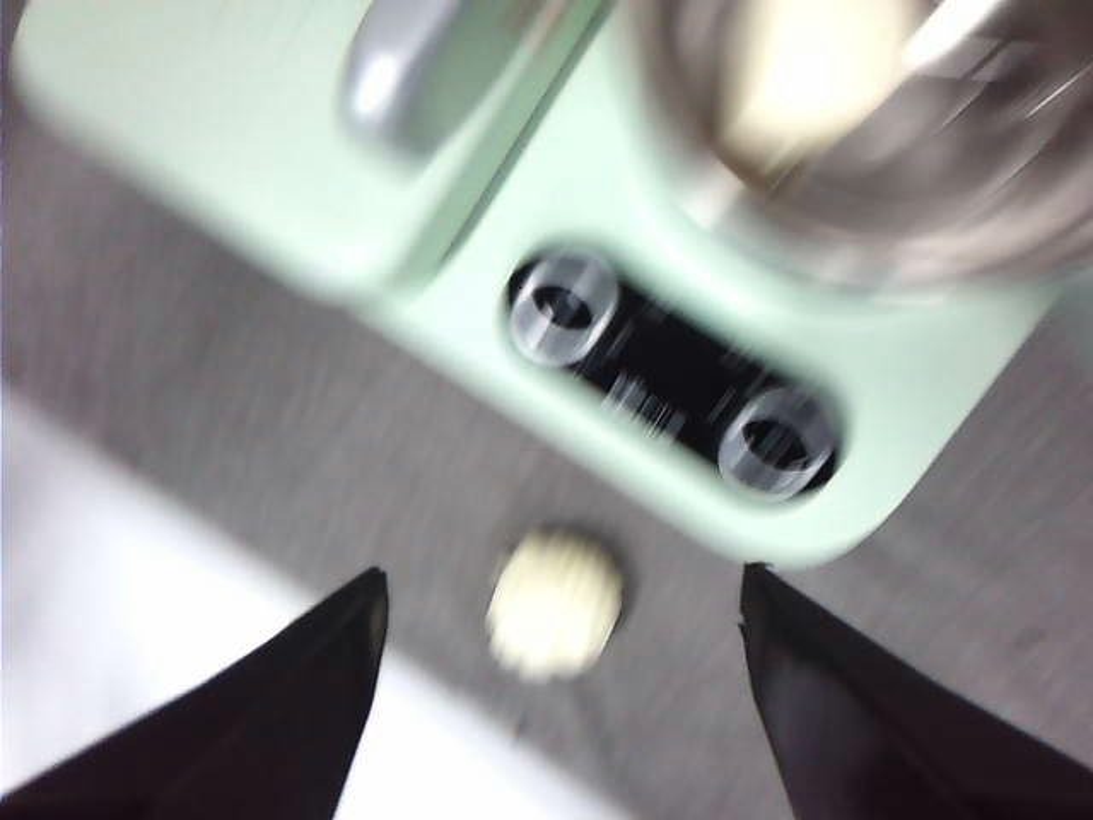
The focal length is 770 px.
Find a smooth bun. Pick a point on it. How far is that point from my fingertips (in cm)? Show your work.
Where the fingertips would meet: at (566, 592), depth ≈ 12.3 cm
Smooth bun: at (803, 70), depth ≈ 19.7 cm
Ahead = object depth - fingertip depth = 19.7 - 12.3 = 7.4 cm
Right of the fingertips ≈ 6.1 cm
Down from the fingertips ≈ -11.6 cm
Straight-line distance = sqrt(ahead^2 + right^2 + down^2) = sqrt(7.4^2 + 6.1^2 + (-11.6)^2) = 15.1 cm
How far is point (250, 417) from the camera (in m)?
0.35
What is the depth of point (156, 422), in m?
0.36
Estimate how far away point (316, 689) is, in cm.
9.4
